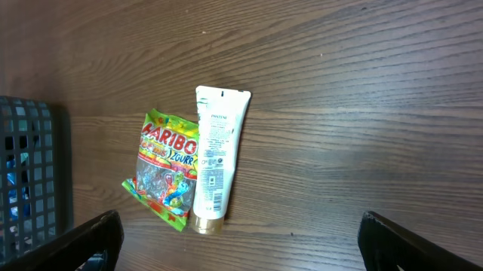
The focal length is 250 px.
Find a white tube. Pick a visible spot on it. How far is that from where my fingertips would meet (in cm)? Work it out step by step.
Where the fingertips would meet: at (238, 223), depth ≈ 9.5 cm
White tube: at (222, 102), depth ≈ 34.7 cm
Forward = object depth − fingertip depth = 34.7 − 9.5 = 25.2 cm
Right of the fingertips ≈ -2.4 cm
Down from the fingertips ≈ -8.0 cm
Distance = √(forward² + right² + down²) = √(25.2² + (-2.4)² + (-8.0)²) = 26.5 cm
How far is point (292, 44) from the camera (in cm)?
32.4
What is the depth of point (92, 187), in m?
0.56
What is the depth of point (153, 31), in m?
0.45
